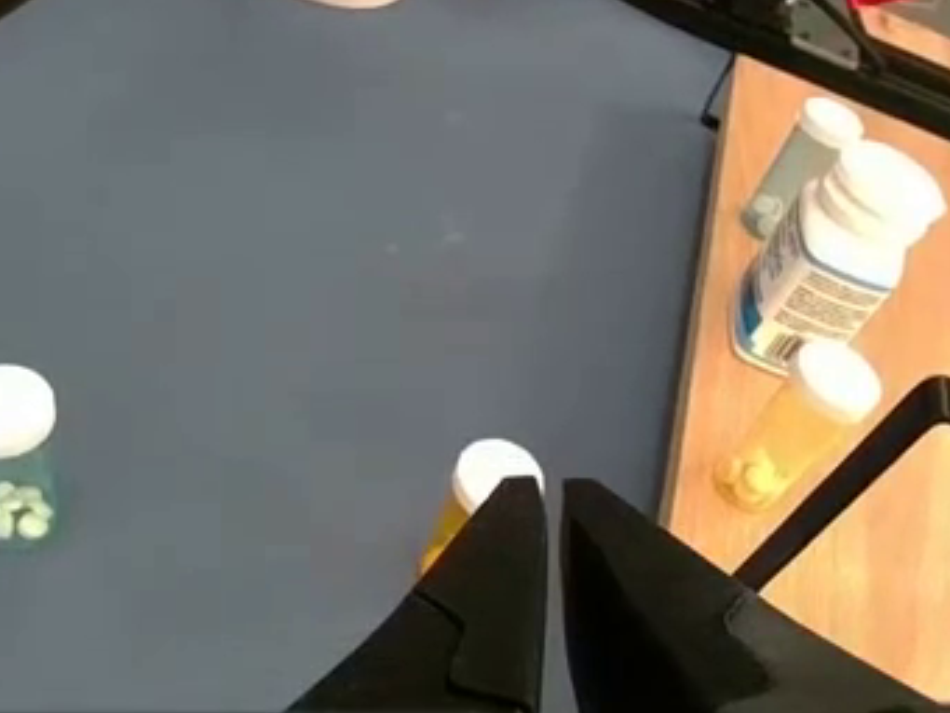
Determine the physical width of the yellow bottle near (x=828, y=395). 0.9 in.
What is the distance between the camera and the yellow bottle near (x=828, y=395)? 10.4 in.
